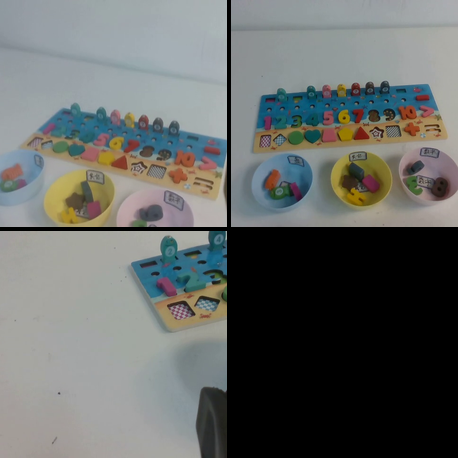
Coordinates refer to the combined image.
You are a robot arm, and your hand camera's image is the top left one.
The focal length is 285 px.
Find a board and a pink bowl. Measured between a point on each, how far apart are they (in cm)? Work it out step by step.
Board: at (213, 187), depth ≈ 53.5 cm
Pink bowl: at (129, 208), depth ≈ 48.0 cm
Offset in the image plane ≈ 15.5 cm
Depth offset = 53.5 - 48.0 = 5.5 cm
Straight-line distance = sqrt(offset in the image plane^2 + depth offset^2) = sqrt(15.5^2 + 5.5^2) = 16.4 cm
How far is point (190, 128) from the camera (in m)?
0.69
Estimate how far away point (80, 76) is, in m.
0.95
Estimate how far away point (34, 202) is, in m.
0.53
